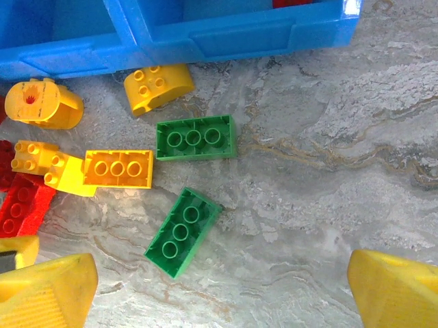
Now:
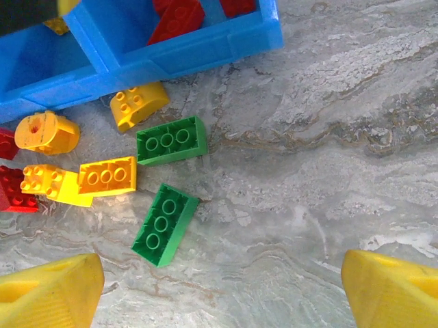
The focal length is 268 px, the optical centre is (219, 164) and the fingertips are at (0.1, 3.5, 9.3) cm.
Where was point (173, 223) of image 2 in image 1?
[193, 232]
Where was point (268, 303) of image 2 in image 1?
[287, 325]
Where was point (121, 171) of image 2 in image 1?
[135, 165]
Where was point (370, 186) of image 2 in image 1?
[411, 219]
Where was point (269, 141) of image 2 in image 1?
[307, 154]
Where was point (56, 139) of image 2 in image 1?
[57, 114]
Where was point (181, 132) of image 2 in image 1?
[211, 131]
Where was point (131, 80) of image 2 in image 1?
[160, 59]
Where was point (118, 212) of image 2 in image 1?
[126, 207]
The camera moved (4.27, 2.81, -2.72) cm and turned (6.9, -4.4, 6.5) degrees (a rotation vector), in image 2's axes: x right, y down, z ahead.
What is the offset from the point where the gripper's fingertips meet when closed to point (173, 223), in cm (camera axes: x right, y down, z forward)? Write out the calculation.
Same point in image 1: (193, 232)
Lens distortion: small
Corrected for the turn = (193, 232) rotated by (-6.9, 4.4, -6.5) degrees = (223, 269)
Parallax in x = 223 - 173 = 50 px
Pixels from centre = 223 - 219 = 4 px
Depth = (focal length · move right - pixels from centre · move ahead) / parallax = (268 · 4.27 - 4 · (-2.72)) / 50 = (1144.36 - (-10.88)) / 50 = 1155.24 / 50 = 23.1 cm
Right of the camera = (x - centre x) · depth / focal length = (173 - 219) · 23.1 / 268 = -4.0 cm
Down from the camera = (y - centre y) · depth / focal length = (223 - 164) · 23.1 / 268 = 5.1 cm
From the fingertips = (right, down, depth) - fingertips = (-4.0, 5.1, 23.1) - (0.1, 3.5, 9.3) = (-4.1, 1.6, 13.8) cm
Would closing now pinch that exact spot? no
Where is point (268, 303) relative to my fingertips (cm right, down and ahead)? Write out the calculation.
Same point in image 1: (287, 325)
Lens distortion: small
Corrected for the turn = (287, 325) rotated by (-6.9, 4.4, -6.5) degrees = (338, 366)
Parallax in x = 338 - 268 = 70 px
Pixels from centre = 338 - 219 = 119 px
Depth = (focal length · move right - pixels from centre · move ahead) / parallax = (268 · 4.27 - 119 · (-2.72)) / 70 = (1144.36 - (-323.68)) / 70 = 1468.04 / 70 = 21.0 cm
Right of the camera ≈ 3.8 cm
Down from the camera ≈ 11.1 cm
From the fingertips = (right, down, depth) - fingertips = (3.8, 11.1, 21.0) - (0.1, 3.5, 9.3) = (3.7, 7.6, 11.7) cm
Would closing now pinch that exact spot? no
